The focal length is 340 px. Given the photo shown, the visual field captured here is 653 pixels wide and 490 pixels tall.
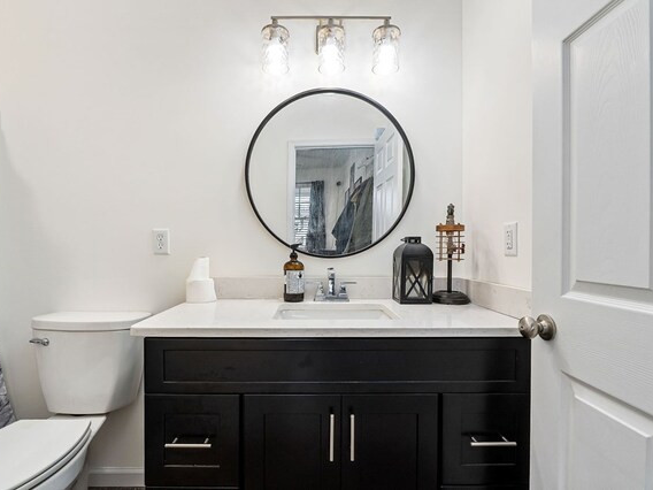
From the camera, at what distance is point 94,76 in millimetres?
1521

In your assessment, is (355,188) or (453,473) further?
(355,188)

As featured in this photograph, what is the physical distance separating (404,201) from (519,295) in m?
0.63

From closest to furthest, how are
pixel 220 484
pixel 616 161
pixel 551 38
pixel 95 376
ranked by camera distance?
pixel 616 161, pixel 551 38, pixel 220 484, pixel 95 376

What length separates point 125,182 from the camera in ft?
5.00

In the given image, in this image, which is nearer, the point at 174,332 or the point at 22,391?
the point at 174,332

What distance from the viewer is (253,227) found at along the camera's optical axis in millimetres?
1565

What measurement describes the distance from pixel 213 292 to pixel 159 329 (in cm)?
47

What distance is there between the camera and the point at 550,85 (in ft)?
2.68

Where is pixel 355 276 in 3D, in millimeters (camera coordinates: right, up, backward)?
(133, -146, -1574)

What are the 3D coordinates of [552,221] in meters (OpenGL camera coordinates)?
(0.52, 0.05, -0.81)

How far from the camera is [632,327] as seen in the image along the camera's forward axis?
616 millimetres

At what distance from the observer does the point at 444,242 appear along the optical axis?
157 centimetres

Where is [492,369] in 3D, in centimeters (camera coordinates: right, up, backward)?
(49, -37, -103)

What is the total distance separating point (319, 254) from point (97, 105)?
1229 millimetres

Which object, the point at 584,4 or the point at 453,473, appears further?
the point at 453,473

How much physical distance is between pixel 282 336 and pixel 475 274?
94 centimetres

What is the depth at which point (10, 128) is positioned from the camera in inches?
59.0

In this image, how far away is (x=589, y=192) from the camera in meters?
0.71

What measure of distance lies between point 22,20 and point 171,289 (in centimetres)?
141

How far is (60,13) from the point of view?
1.51m

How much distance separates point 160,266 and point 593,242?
155cm

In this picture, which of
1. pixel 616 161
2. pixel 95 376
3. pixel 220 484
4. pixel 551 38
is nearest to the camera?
pixel 616 161
